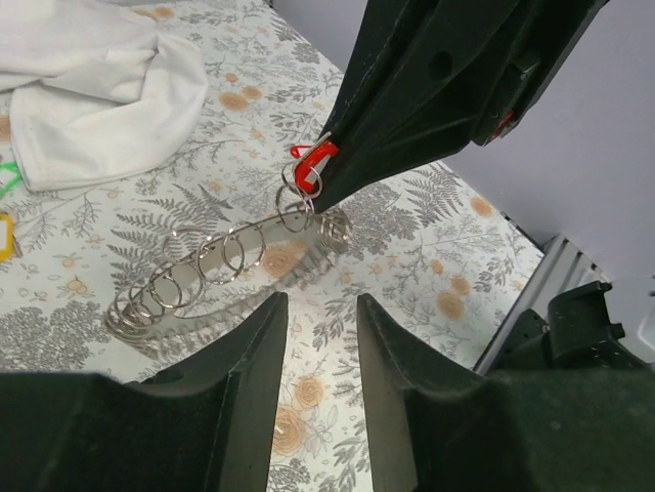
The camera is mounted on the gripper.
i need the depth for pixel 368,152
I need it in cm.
Depth: 16.0 centimetres.
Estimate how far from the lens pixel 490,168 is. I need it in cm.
Estimated at 69.8 centimetres.
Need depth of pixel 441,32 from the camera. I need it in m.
Roughly 0.122 metres from the viewpoint.
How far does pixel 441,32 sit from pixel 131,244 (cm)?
Looks like 35.7 centimetres.
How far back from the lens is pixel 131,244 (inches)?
Roughly 15.3 inches from the viewpoint.
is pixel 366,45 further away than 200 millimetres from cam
no
